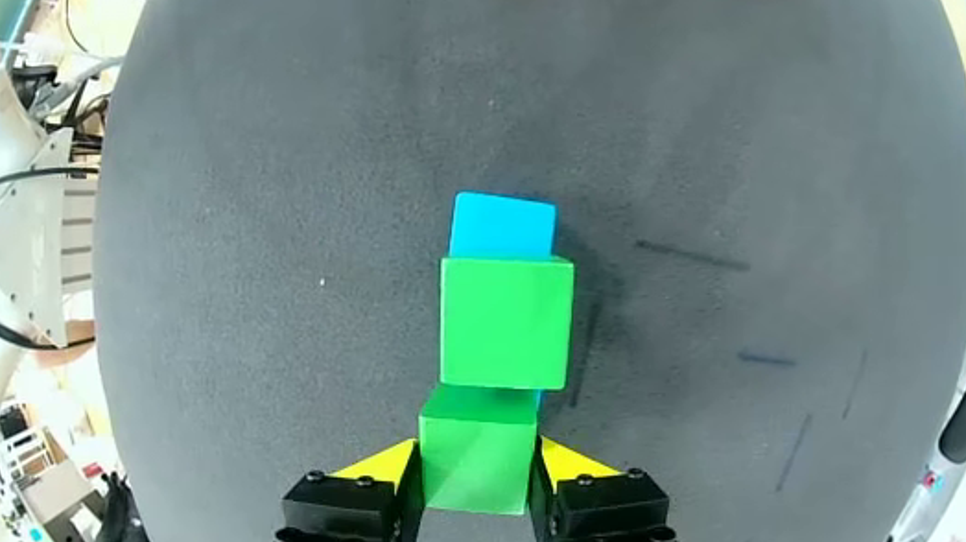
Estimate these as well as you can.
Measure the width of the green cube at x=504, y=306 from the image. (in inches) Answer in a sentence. A grasp on the green cube at x=504, y=306 requires a jaw opening of about 1in.
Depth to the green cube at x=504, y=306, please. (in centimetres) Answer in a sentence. In this image, the depth of the green cube at x=504, y=306 is roughly 9cm.
